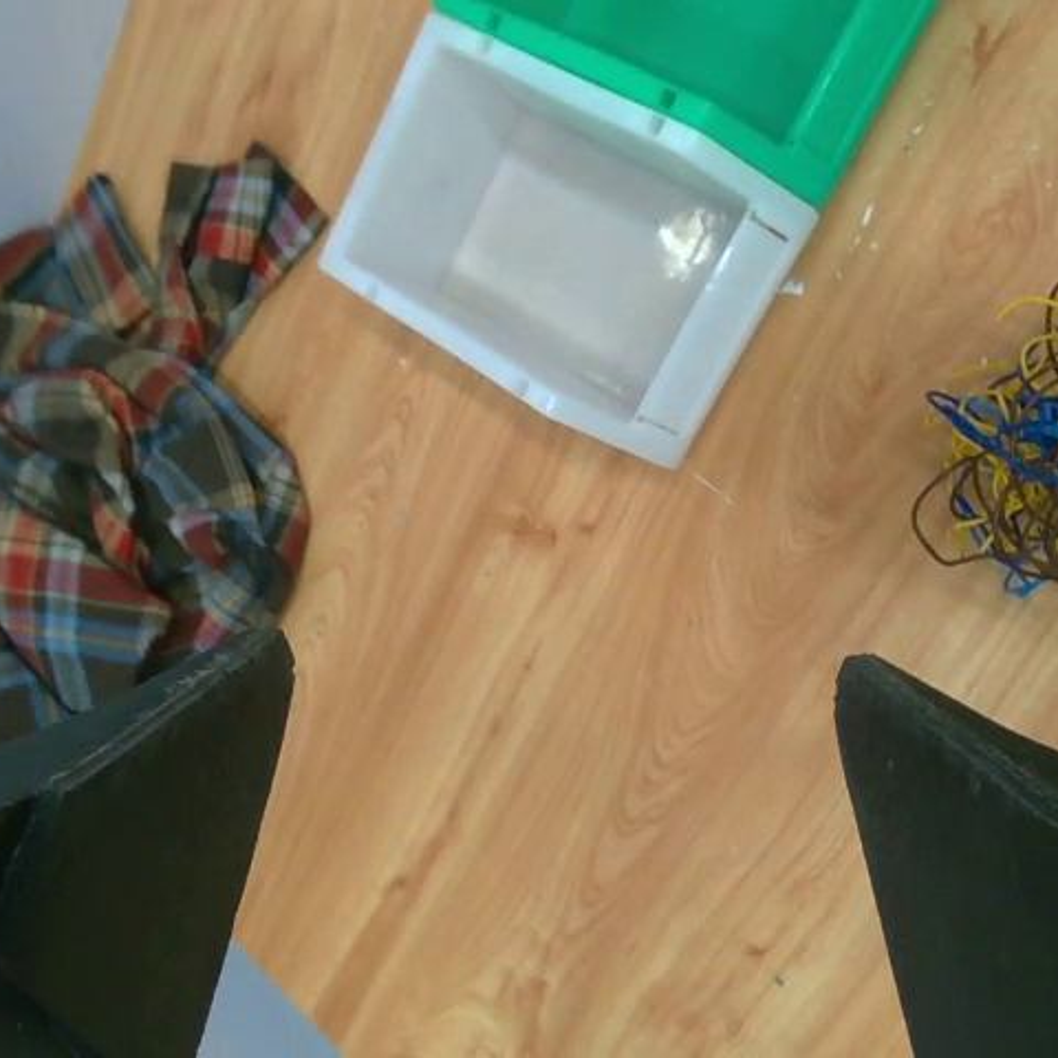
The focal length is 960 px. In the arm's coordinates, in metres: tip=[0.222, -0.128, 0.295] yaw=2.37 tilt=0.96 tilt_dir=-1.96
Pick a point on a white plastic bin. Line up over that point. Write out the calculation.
White plastic bin: at (569, 241)
Going straight down, the gripper lands at: (881, 583)
Offset right in the picture: about -0.147 m
Offset up in the picture: about 0.160 m
Picture right, in the arm's axes = (cos(yaw), sin(yaw)) = (cos(2.37), sin(2.37)) = (-0.717, 0.697)
Picture up, in the arm's axes = (-sin(yaw), cos(yaw)) = (-0.697, -0.717)
Move = offset right * picture right + offset up * picture up = -0.147 * (-0.717, 0.697) + 0.160 * (-0.697, -0.717) = (-0.006, -0.217) m
Goal = tip + move = (0.222, -0.128) + (-0.006, -0.217) = (0.216, -0.345) m
Length of the move = sqrt((-0.006)^2 + (-0.217)^2) = 0.217 m
Lined up before the move (within 0.02 m)? 0.217 >= 0.02, so no
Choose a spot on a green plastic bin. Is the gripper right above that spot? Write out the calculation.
Green plastic bin: at (770, 71)
Going straight down, the gripper lands at: (881, 583)
Offset right in the picture: about -0.049 m
Offset up in the picture: about 0.221 m
Picture right, in the arm's axes = (cos(yaw), sin(yaw)) = (cos(2.37), sin(2.37)) = (-0.717, 0.697)
Picture up, in the arm's axes = (-sin(yaw), cos(yaw)) = (-0.697, -0.717)
Move = offset right * picture right + offset up * picture up = -0.049 * (-0.717, 0.697) + 0.221 * (-0.697, -0.717) = (-0.119, -0.193) m
Goal = tip + move = (0.222, -0.128) + (-0.119, -0.193) = (0.103, -0.321) m
Length of the move = sqrt((-0.119)^2 + (-0.193)^2) = 0.227 m
Lined up (within 0.02 m)? 0.227 >= 0.02, so no
